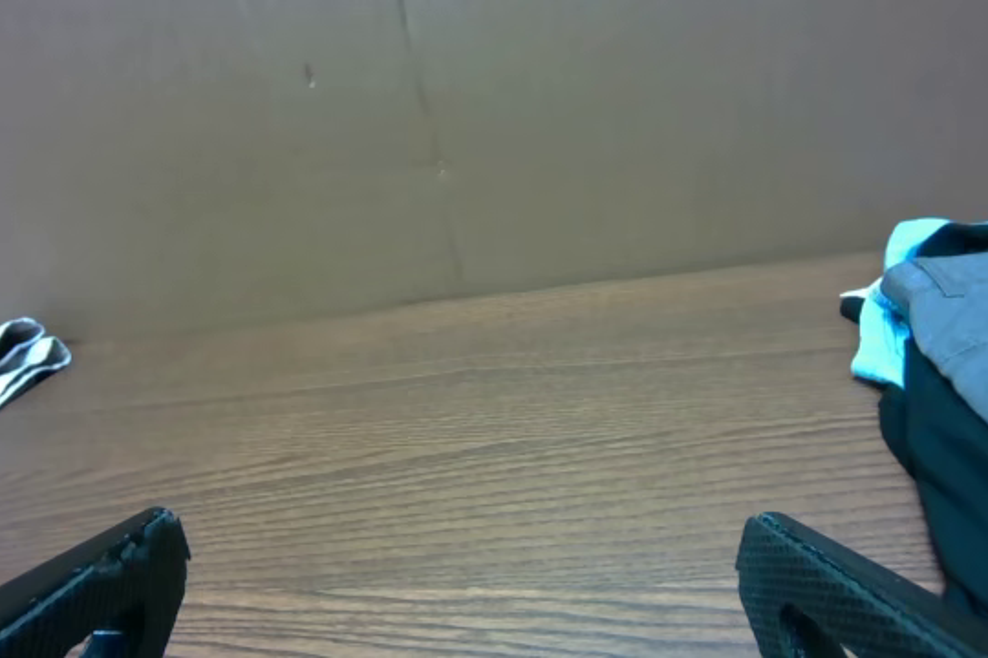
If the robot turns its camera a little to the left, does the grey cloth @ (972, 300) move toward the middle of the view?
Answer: no
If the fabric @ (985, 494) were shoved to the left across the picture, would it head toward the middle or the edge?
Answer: the middle
